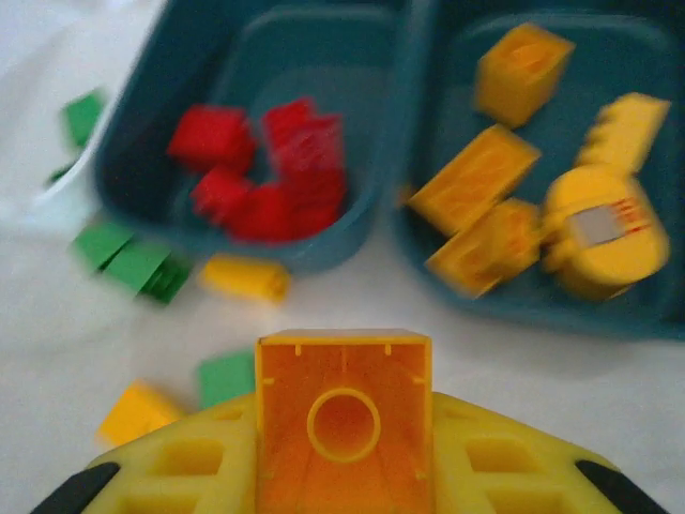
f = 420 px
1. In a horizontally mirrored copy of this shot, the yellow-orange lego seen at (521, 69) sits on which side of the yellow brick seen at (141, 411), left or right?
left
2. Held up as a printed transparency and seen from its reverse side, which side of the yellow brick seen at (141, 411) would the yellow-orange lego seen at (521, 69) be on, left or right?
left
